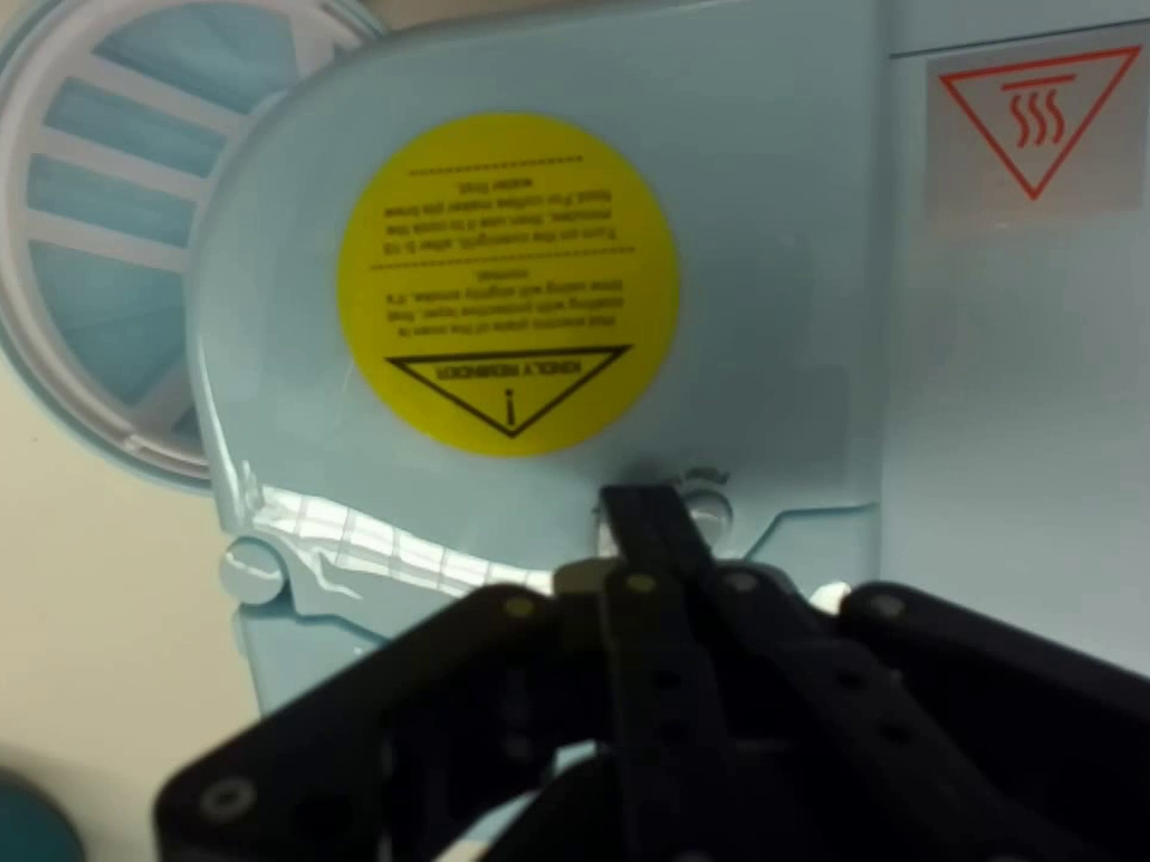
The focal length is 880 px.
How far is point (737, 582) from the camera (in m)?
0.128
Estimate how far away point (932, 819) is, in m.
0.075
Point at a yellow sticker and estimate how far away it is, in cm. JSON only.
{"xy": [508, 253], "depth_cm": 16.2}
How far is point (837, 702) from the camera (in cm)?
9.4
